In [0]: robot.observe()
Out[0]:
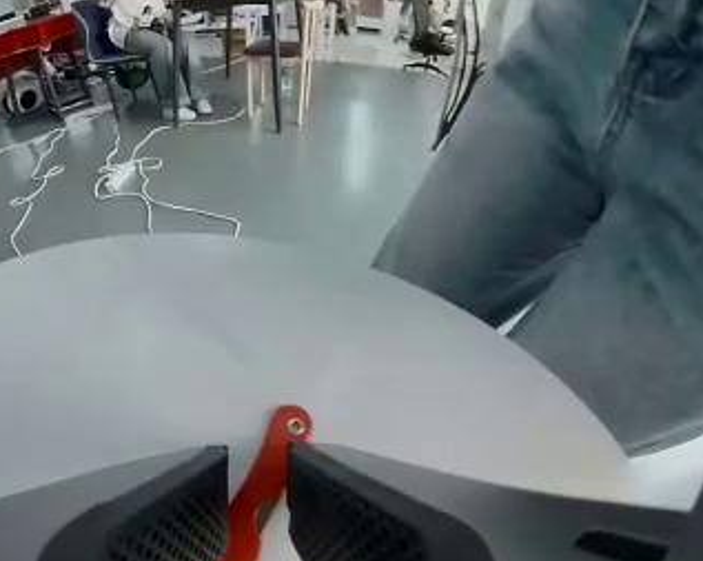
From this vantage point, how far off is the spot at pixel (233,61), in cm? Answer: 262.1
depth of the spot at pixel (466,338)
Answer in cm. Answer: 18.1
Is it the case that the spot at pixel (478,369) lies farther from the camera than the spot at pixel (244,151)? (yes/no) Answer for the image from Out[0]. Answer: No.
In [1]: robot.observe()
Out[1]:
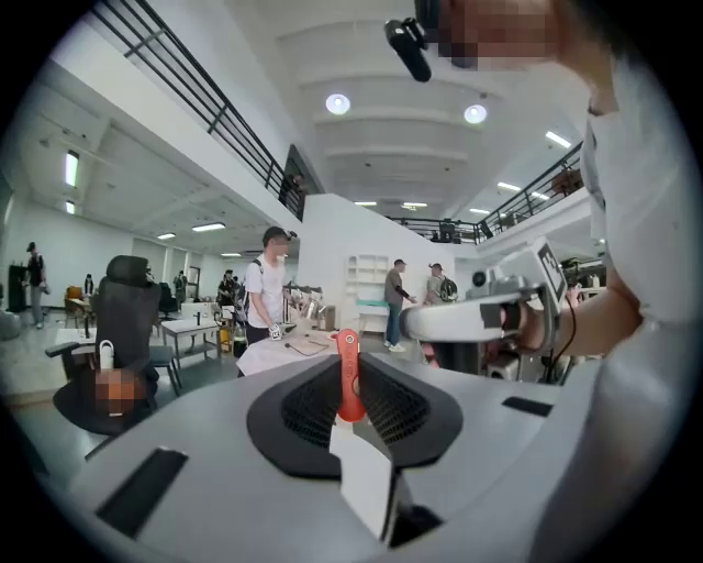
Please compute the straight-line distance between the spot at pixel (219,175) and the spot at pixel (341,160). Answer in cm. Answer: 477.0
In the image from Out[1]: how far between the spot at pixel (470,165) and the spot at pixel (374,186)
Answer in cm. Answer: 382.3
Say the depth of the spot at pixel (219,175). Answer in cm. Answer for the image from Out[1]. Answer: 163.8
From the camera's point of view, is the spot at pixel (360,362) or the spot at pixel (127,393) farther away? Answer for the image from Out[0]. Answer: spot at pixel (360,362)
